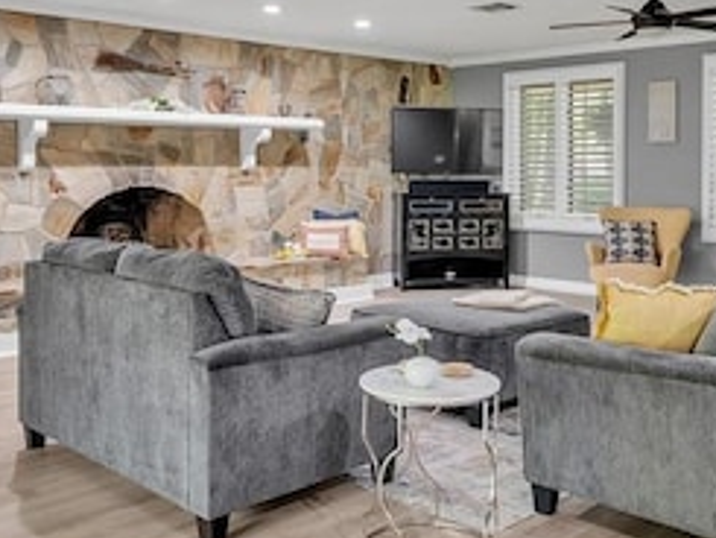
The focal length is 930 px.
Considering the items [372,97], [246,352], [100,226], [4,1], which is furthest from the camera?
[372,97]

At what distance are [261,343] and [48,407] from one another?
1.33 meters

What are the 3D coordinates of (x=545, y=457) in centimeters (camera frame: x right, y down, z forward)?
(68, 67, 347)

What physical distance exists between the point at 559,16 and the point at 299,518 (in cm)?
501

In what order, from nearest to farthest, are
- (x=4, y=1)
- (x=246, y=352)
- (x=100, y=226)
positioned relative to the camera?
(x=246, y=352)
(x=4, y=1)
(x=100, y=226)

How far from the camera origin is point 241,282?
336 centimetres

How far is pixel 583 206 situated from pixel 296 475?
627 cm

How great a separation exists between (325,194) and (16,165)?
3.12 metres

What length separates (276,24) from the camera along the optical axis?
25.3ft

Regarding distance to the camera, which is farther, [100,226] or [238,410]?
[100,226]

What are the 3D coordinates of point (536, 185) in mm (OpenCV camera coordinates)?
(1818, -864, 9453)

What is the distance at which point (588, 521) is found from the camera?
348cm

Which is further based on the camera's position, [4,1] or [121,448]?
[4,1]

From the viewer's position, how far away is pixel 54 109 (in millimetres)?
6641

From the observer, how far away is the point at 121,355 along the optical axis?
142 inches

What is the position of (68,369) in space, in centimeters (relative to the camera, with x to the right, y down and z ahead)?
(-120, 41, 394)

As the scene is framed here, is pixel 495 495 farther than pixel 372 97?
No

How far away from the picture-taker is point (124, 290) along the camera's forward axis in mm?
3569

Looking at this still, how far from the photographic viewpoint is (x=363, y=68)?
362 inches

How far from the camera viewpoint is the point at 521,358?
352 cm

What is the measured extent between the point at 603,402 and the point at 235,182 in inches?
213

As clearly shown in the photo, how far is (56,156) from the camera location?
699 cm

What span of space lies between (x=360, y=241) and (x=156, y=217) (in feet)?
6.38
